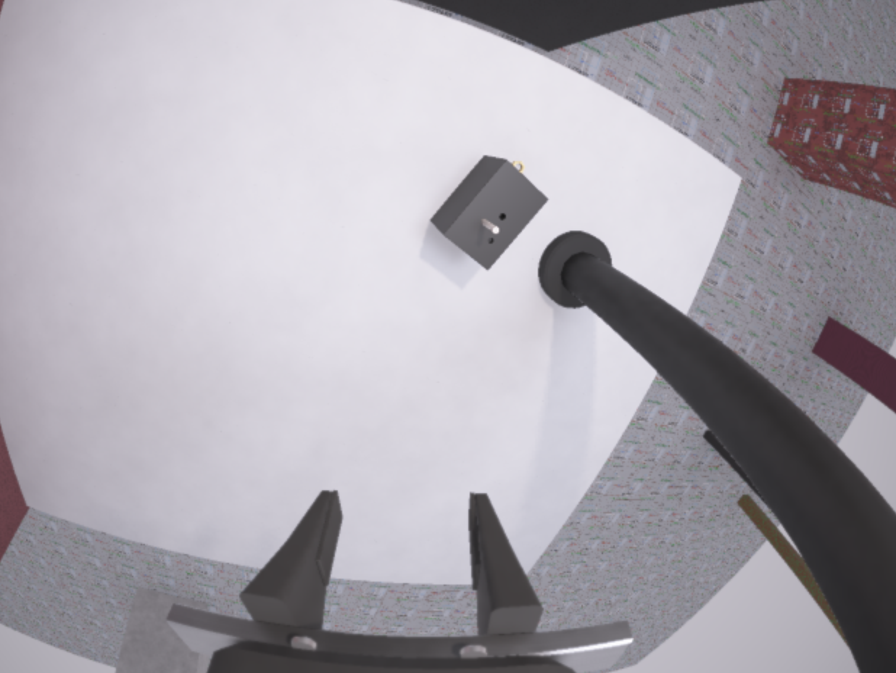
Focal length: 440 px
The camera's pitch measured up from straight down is 29 deg.
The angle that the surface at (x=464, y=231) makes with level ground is 0 deg.
